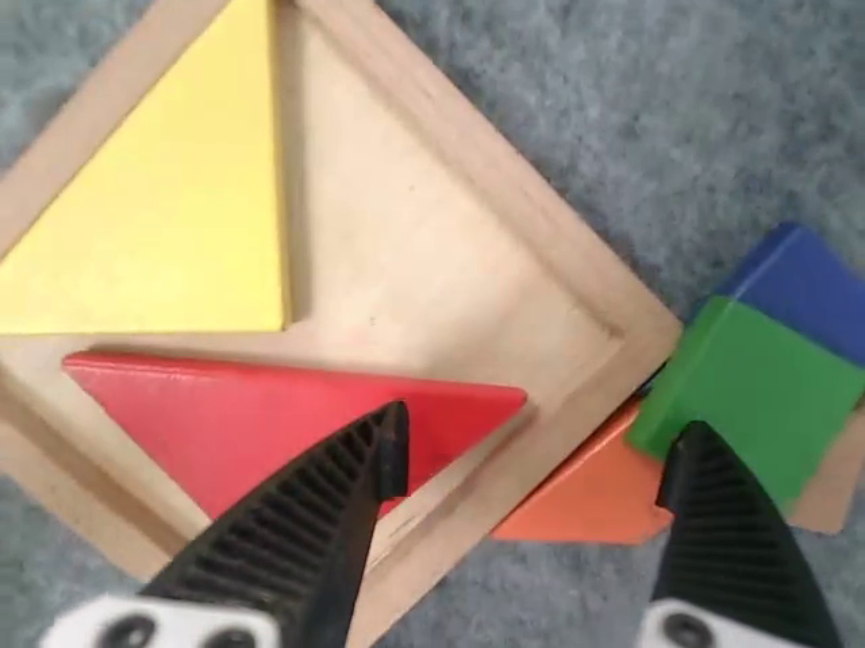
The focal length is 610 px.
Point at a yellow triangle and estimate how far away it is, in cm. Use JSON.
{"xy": [160, 239], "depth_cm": 12.4}
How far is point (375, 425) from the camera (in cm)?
11.3
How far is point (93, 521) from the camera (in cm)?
13.9
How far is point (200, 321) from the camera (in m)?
0.126
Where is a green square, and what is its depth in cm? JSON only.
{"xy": [776, 394], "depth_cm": 12.4}
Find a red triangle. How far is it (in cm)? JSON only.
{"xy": [220, 424], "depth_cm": 13.4}
